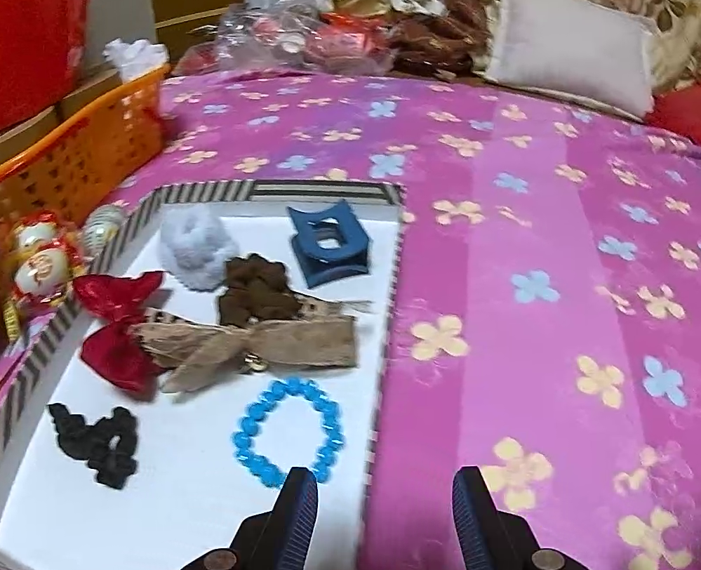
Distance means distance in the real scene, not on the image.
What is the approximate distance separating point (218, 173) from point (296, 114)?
0.609ft

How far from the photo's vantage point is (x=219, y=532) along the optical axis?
176 mm

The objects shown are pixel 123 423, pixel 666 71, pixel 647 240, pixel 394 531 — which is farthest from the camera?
pixel 666 71

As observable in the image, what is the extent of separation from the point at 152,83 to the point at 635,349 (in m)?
0.568

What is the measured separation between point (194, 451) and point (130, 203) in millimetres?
327

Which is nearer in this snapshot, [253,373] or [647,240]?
[253,373]

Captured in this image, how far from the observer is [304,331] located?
22.9cm

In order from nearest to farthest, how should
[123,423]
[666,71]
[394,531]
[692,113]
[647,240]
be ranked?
[394,531]
[123,423]
[647,240]
[692,113]
[666,71]

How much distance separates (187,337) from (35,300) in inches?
7.67

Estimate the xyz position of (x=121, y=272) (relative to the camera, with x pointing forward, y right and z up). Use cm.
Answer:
(32.4, -19.0, 1.8)

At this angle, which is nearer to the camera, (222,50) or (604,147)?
(604,147)

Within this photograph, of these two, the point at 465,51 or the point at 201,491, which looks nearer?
the point at 201,491

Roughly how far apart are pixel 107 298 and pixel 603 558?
1.108 ft

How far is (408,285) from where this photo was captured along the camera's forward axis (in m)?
0.301

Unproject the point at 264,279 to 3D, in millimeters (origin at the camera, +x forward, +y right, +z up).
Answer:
(279, -56, 5)

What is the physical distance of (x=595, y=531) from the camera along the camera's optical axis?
163 millimetres

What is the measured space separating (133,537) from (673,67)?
4.342 ft

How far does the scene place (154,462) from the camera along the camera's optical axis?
205mm

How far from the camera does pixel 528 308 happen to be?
11.10 inches

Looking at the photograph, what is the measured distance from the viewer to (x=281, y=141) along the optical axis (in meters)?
0.511

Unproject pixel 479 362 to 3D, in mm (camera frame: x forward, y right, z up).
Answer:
(249, 78, -45)

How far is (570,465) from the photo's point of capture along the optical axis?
0.633 ft

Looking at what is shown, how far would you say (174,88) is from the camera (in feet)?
2.283
